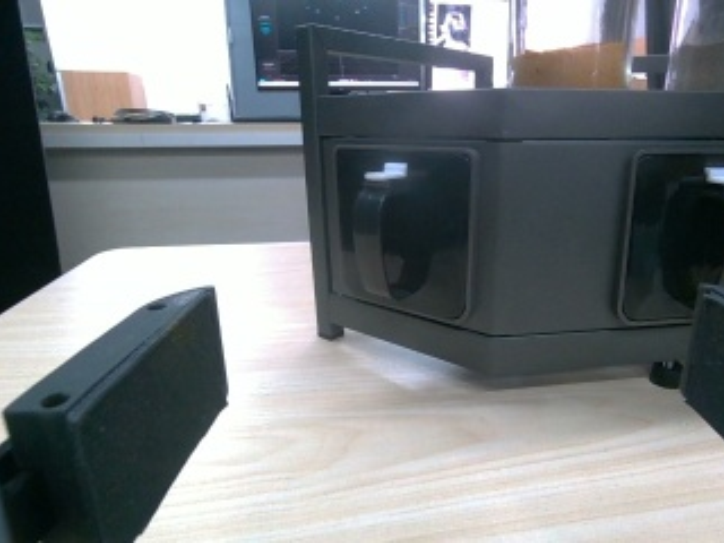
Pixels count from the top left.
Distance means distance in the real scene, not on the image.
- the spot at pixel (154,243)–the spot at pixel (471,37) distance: 50.9 inches
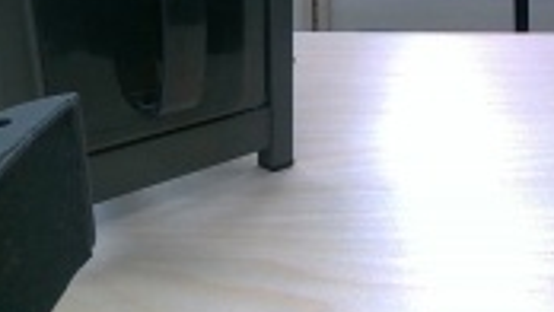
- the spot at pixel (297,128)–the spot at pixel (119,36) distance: 6.1 inches
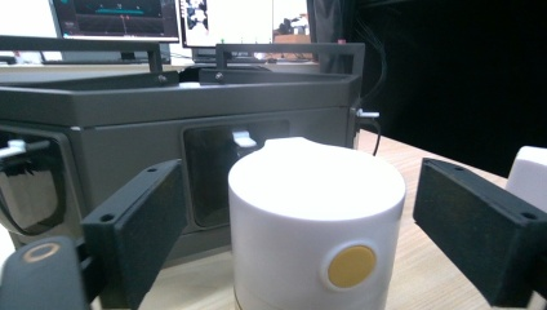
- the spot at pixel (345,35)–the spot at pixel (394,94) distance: 15.7 inches
